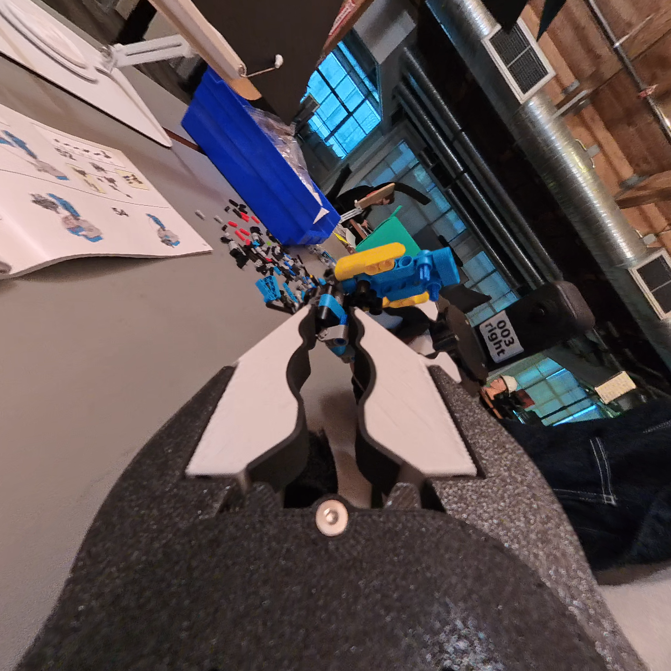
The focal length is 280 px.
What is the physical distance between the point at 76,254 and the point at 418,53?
647.5 centimetres

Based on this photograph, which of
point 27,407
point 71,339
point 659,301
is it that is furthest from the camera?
point 659,301

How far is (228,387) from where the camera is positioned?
0.085 metres

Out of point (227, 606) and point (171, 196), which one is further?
point (171, 196)

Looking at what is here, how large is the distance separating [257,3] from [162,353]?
1.363 feet

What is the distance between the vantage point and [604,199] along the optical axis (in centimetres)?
286.3

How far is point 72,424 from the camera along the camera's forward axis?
0.124 metres

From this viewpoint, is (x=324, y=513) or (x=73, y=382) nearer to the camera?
(x=324, y=513)

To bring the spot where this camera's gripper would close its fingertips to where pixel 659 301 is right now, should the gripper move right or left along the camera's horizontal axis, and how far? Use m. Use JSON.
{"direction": "right", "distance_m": 3.393}

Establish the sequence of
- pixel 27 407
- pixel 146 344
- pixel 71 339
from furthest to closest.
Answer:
1. pixel 146 344
2. pixel 71 339
3. pixel 27 407

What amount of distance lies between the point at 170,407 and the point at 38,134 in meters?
0.222

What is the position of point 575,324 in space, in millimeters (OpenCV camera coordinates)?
(168, -8, 197)

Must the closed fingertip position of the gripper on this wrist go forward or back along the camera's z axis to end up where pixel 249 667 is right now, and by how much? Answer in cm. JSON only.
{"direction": "back", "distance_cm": 11.6}

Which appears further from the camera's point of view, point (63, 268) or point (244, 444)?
point (63, 268)

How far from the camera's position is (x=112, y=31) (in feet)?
8.057

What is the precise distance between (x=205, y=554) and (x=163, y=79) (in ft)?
13.072

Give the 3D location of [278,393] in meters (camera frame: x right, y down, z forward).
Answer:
(-0.017, 0.017, 0.083)

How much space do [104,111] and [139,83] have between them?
217 millimetres

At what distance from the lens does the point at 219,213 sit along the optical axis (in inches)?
15.25

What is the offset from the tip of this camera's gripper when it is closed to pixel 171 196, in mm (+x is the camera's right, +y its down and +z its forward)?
(-181, -138, 157)

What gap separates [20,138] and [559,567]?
1.058 feet

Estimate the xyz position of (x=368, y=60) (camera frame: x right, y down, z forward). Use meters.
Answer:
(0.562, -4.668, 4.787)

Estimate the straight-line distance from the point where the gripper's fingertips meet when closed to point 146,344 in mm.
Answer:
122

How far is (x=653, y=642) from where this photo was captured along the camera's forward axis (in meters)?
0.231

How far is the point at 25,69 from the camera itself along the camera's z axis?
0.245 m

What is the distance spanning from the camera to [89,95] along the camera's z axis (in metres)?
0.294

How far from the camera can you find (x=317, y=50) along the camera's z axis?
432 mm
